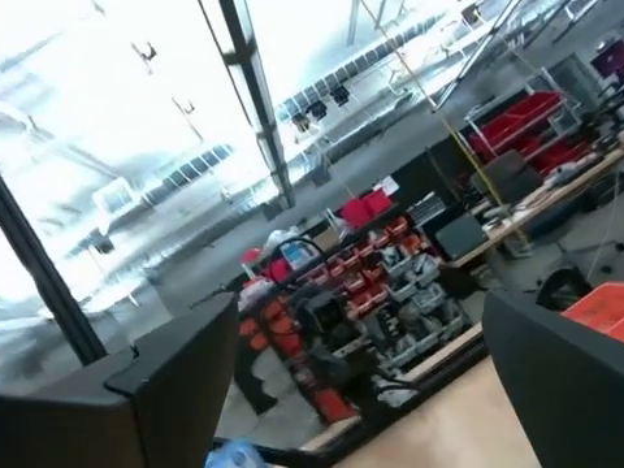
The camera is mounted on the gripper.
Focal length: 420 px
What depth does the camera see the spot at pixel x=367, y=228 at?
Answer: 2.6 metres
What depth does the camera see the spot at pixel x=64, y=55 at?
Answer: 2.6 metres
What depth does the camera see the spot at pixel x=7, y=324 at?
Answer: 3.7 metres
What depth does the camera see the spot at pixel x=176, y=87 at?
Answer: 3.3 metres
What depth does the camera see the spot at pixel x=98, y=124 at?
Answer: 3.2 metres
What depth does the camera see the spot at pixel x=586, y=96 at?
Answer: 4.5 metres
